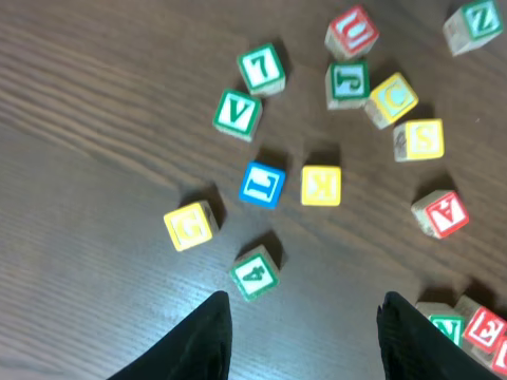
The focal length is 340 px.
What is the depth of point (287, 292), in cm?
30.1
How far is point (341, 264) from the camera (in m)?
0.30
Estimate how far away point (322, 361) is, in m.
0.30
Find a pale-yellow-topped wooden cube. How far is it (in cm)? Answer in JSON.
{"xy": [190, 221], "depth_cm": 26.5}
